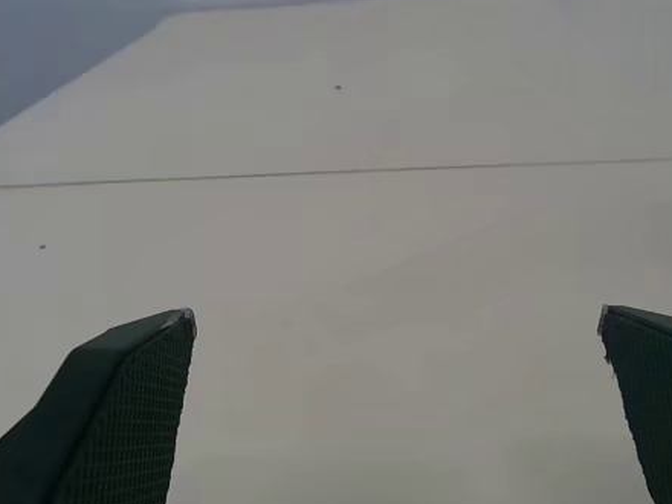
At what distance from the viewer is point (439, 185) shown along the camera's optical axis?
26.8 centimetres

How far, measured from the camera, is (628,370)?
0.092 metres

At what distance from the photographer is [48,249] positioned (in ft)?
0.872

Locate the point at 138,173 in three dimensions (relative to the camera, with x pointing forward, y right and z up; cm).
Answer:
(32.2, -10.4, 4.2)

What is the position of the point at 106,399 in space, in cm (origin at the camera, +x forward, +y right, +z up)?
(6.7, -2.6, -1.6)

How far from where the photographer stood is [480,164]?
0.281 metres

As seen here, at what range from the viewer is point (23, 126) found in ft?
1.372

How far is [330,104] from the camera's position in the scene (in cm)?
37.7

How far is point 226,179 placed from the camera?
0.301 metres

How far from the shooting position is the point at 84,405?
0.065m

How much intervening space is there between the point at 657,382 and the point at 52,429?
77 millimetres

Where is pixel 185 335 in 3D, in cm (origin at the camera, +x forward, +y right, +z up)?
(9.7, -2.4, -1.3)

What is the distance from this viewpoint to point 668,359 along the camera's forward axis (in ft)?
0.263
